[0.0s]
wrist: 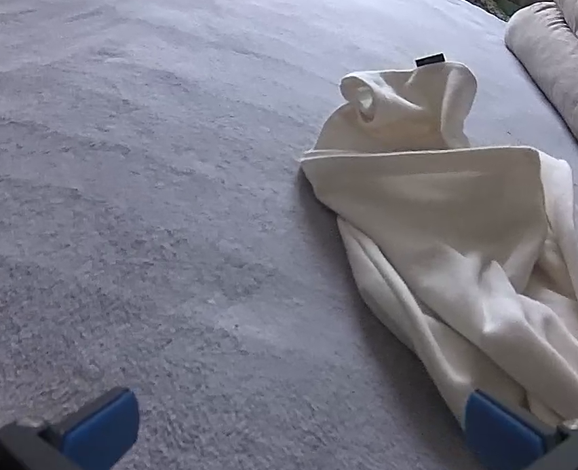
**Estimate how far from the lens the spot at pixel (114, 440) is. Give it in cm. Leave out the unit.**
11.4

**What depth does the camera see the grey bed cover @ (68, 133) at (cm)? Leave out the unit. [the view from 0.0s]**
31.7

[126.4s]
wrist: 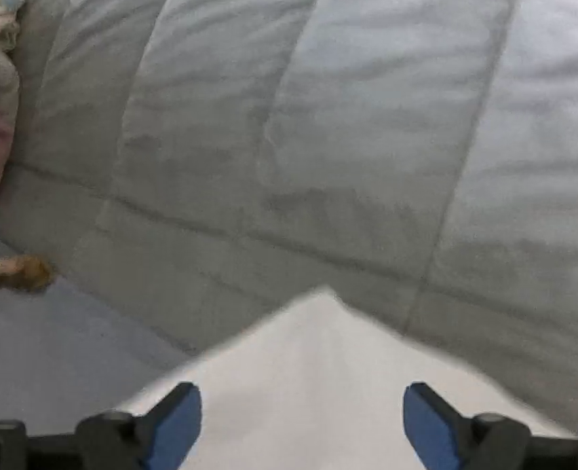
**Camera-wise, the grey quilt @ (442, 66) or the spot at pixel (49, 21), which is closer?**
grey quilt @ (442, 66)

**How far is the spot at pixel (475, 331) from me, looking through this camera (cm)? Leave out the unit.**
31.7

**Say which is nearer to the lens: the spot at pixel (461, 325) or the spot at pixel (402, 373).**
spot at pixel (402, 373)

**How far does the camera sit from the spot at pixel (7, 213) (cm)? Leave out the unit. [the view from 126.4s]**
48.1

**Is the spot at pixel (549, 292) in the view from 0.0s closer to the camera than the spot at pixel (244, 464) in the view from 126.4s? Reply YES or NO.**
NO

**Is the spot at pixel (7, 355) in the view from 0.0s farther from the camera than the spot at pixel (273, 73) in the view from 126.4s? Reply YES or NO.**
NO

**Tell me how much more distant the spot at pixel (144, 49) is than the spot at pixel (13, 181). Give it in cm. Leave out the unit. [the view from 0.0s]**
17.2

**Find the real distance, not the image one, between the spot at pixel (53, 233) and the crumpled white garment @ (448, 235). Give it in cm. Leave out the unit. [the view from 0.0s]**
23.2

